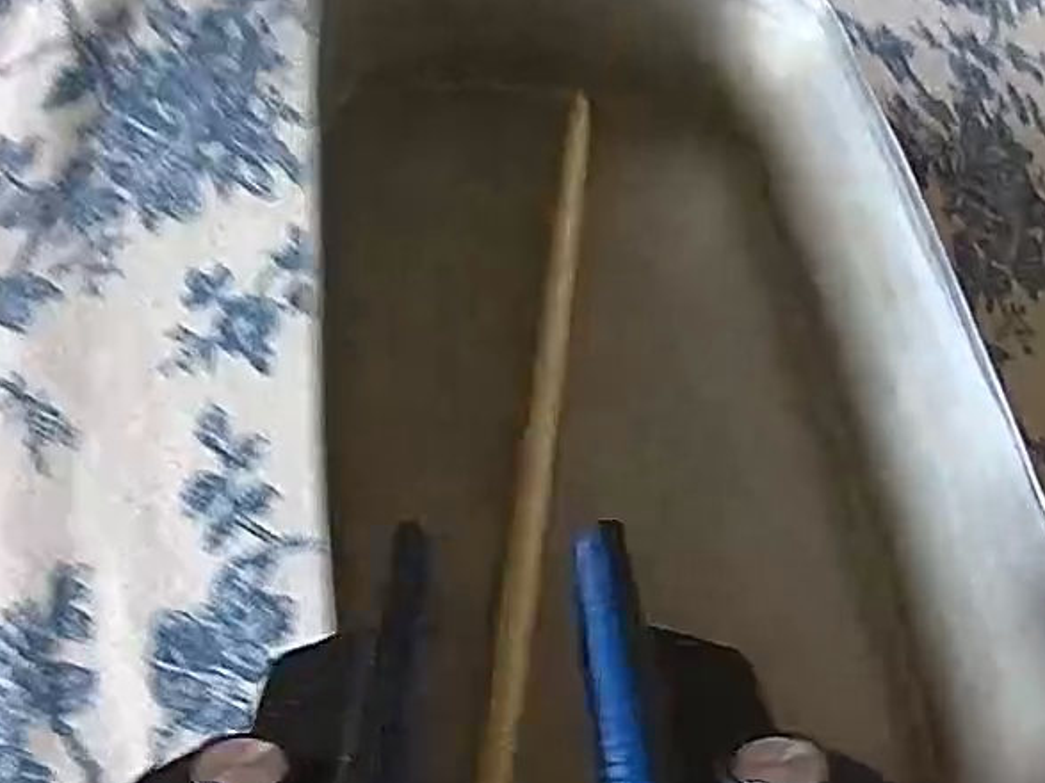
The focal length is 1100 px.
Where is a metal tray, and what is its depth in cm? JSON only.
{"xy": [794, 426], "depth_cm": 23.5}
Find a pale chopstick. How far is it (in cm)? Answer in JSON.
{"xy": [517, 602], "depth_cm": 19.7}
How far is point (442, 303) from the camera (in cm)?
23.5
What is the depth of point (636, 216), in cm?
26.2
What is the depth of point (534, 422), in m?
0.22
